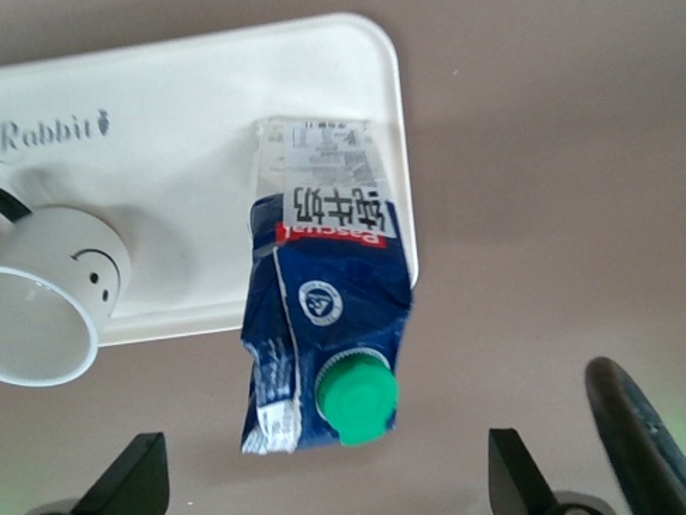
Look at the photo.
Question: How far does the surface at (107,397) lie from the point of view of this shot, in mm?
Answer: Roughly 501 mm.

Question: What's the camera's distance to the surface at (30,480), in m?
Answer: Its depth is about 0.563 m.

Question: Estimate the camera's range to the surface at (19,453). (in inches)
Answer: About 21.3 in.

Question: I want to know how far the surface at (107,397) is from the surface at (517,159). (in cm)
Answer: It's about 40.6 cm.

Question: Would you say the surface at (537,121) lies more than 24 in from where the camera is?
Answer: No

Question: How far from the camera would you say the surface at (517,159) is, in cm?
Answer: Around 37.8 cm.

